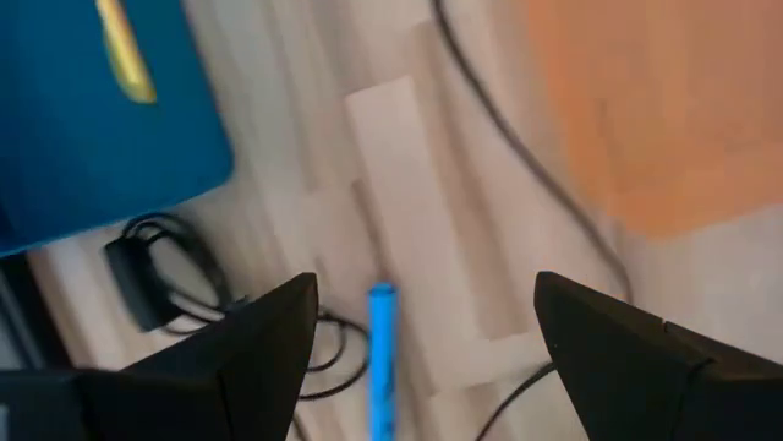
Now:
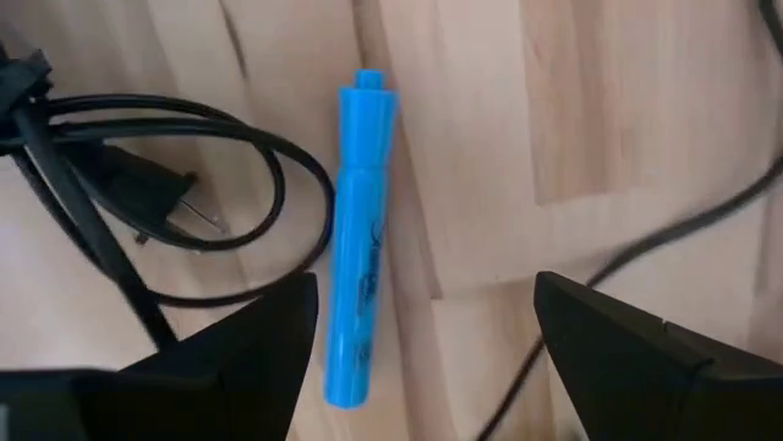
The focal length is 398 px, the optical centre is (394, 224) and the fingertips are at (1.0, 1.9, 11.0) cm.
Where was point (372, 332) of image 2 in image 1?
[394, 416]
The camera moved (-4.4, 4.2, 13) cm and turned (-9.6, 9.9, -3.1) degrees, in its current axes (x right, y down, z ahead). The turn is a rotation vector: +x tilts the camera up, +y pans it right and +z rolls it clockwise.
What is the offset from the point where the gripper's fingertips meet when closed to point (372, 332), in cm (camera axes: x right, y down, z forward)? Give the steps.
Same point in image 1: (394, 416)
Lens distortion: small
With the camera's turn undone = (394, 416) rotated by (9.6, -9.9, 3.1) degrees = (318, 340)
Shift in x = 318 − 372 = -54 px
Pixels from centre = 318 − 394 = -76 px
Depth = (focal length × move right − pixels from centre × move ahead) ÷ shift = (398 × (-4.4) − (-76) × 13) ÷ (-54) = (-1751.2 − (-988)) ÷ (-54) = -763.2 ÷ (-54) = 14.1 cm
Right of the camera = (x − centre x) × depth ÷ focal length = (372 − 394) × 14.1 ÷ 398 = -0.8 cm
Down from the camera = (y − centre y) × depth ÷ focal length = (332 − 224) × 14.1 ÷ 398 = 3.8 cm
Offset = (right, down, depth) − fingertips = (-0.8, 3.8, 14.1) − (1.0, 1.9, 11.0) = (-1.8, 1.9, 3.1) cm
Is that point where the fingertips would close? no
